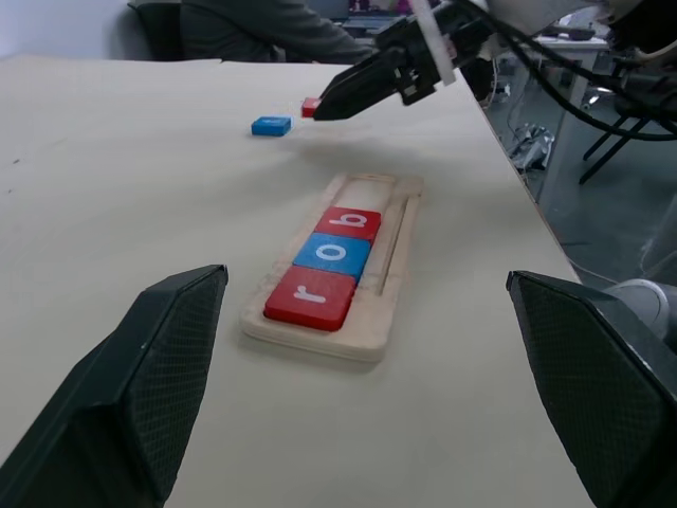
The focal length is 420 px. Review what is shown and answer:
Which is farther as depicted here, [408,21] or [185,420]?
[408,21]

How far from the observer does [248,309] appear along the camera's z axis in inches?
6.77

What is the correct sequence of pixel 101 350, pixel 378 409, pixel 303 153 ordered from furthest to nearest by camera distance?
1. pixel 303 153
2. pixel 378 409
3. pixel 101 350

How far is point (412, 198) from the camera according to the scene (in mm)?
265

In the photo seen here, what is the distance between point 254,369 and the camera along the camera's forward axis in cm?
15.8

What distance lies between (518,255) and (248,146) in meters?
0.240

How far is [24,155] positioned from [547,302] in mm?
408

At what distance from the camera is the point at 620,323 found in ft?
0.225

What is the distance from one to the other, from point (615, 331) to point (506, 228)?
193mm

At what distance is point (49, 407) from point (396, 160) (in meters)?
0.300

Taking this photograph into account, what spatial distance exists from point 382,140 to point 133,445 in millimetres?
340

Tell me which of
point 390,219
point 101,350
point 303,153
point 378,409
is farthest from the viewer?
point 303,153

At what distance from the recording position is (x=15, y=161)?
0.327 m

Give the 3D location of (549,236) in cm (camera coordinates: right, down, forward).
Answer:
(12.2, -1.2, 24.0)

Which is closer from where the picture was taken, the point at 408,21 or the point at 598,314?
the point at 598,314

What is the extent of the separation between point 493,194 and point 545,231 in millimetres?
52

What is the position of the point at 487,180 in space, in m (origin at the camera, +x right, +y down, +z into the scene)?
(0.108, -0.056, 0.303)

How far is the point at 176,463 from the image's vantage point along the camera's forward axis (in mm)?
73

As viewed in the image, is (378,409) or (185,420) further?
(378,409)

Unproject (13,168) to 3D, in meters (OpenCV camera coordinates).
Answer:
(-0.249, -0.068, 0.315)

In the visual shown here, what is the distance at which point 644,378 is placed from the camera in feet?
0.195

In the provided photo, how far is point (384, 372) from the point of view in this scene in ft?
0.517

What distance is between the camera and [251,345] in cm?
16.8
